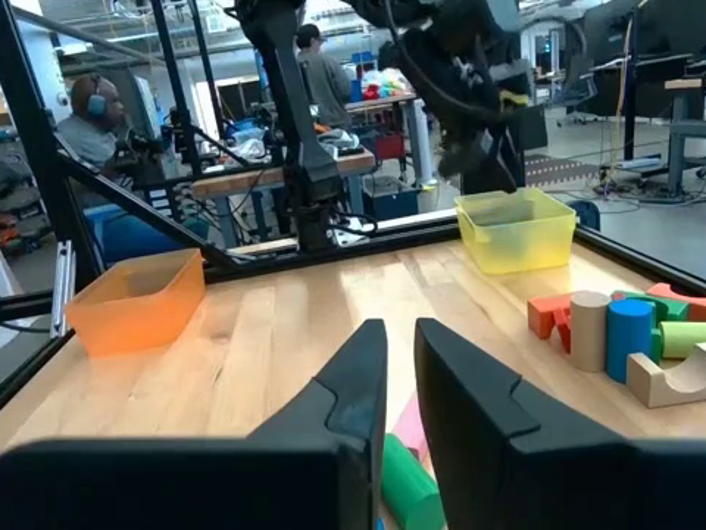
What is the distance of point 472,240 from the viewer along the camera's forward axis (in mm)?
635

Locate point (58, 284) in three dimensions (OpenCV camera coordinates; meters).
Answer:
(-0.429, 0.029, 0.695)

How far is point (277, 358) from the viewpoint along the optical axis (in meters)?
0.502

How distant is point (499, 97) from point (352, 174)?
1.497 m

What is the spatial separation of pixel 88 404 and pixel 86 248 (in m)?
0.324

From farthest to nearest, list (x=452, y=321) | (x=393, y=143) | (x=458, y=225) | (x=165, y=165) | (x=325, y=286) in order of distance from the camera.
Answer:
(x=393, y=143) → (x=165, y=165) → (x=458, y=225) → (x=325, y=286) → (x=452, y=321)

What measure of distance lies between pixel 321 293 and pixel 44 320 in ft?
1.586

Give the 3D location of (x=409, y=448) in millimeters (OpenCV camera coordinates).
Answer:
(40, 130, 341)

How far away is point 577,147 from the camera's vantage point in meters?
4.227

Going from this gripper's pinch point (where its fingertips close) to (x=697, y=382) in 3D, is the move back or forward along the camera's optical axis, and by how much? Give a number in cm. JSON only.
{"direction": "forward", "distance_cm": 23.4}

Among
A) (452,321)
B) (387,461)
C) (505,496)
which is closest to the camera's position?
(505,496)

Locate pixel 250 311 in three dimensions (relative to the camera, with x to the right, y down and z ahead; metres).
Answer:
(-0.136, 0.061, 0.640)

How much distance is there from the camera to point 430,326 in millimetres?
102

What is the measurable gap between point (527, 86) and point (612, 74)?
3793 mm

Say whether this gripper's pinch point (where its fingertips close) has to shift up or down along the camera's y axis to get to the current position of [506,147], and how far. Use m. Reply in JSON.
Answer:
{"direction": "up", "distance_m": 0.152}

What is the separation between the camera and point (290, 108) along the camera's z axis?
69.7cm

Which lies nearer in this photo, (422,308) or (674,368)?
(674,368)

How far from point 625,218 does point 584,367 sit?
11.012 feet

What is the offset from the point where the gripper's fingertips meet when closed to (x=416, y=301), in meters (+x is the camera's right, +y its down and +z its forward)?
(0.068, 0.025, 0.476)

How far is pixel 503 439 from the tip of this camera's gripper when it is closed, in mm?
49

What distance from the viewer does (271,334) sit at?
22.03 inches

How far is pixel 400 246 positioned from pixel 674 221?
305.1 cm

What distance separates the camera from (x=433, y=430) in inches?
3.57

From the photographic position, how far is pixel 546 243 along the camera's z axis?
596 mm

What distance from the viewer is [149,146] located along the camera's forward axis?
205.5cm

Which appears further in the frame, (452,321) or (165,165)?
(165,165)

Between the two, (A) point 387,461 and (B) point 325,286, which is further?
(B) point 325,286
